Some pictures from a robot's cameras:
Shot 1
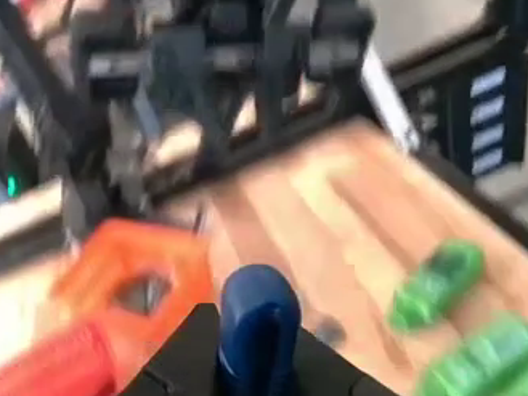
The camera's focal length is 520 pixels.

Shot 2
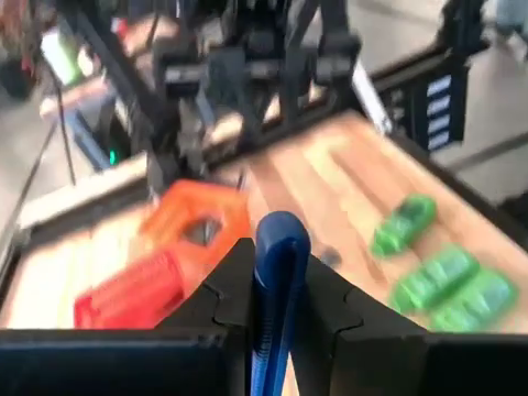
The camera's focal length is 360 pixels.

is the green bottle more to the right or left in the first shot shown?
Right

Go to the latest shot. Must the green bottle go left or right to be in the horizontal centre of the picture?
Left

